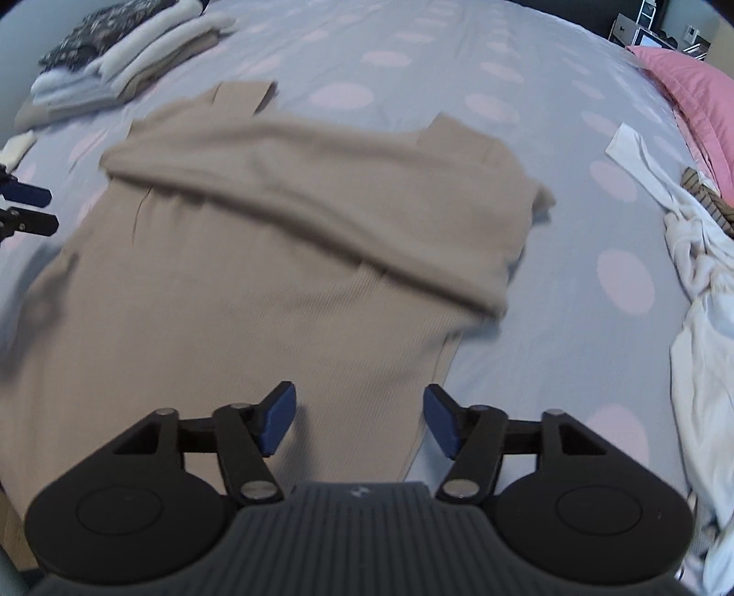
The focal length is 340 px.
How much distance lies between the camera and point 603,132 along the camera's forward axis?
347 millimetres

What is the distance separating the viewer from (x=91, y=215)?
24.2cm

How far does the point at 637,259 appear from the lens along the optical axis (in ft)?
0.797

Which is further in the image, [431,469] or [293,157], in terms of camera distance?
[293,157]

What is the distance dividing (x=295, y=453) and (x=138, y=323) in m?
0.139

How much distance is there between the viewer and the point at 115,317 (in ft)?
0.663

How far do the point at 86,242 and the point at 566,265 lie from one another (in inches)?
16.02

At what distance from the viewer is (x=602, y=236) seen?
0.253 meters

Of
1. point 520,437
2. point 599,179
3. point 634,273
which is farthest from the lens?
point 599,179

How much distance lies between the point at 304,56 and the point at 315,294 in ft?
1.369

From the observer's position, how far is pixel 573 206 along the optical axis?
269 mm

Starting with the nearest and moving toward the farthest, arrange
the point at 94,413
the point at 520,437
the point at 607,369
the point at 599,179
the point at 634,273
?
the point at 520,437 → the point at 94,413 → the point at 607,369 → the point at 634,273 → the point at 599,179

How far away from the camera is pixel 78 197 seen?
10.90 inches

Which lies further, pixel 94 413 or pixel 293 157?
pixel 293 157

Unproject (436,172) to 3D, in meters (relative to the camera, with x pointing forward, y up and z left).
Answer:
(0.241, 0.103, -0.056)

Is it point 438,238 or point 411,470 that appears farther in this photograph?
point 438,238

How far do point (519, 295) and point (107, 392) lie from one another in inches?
11.44

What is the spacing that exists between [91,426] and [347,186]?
24.8 cm

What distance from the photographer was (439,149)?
10.67 inches

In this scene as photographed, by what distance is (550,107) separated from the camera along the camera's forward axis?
36.3 centimetres

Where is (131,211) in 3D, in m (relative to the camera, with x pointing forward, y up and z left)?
(0.246, 0.086, 0.204)

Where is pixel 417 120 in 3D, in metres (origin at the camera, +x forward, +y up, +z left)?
(0.320, 0.198, -0.058)

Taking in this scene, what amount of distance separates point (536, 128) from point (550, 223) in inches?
6.47
